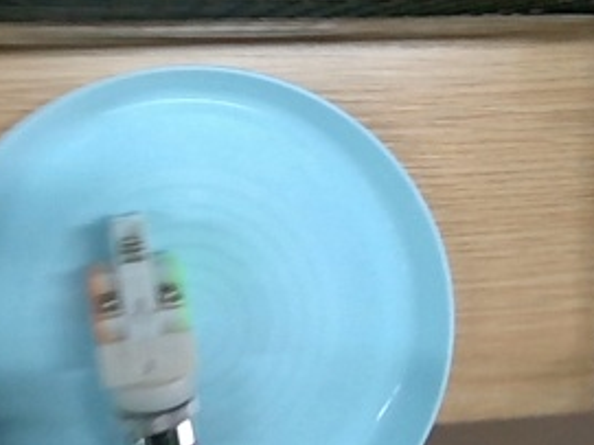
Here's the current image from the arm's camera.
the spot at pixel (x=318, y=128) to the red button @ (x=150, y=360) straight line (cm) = 10
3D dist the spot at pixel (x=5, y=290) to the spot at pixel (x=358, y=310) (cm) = 12
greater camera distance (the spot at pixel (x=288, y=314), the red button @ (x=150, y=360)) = spot at pixel (x=288, y=314)
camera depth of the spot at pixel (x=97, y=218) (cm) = 28
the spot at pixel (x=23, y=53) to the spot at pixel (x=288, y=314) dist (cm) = 13
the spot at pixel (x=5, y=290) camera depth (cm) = 28
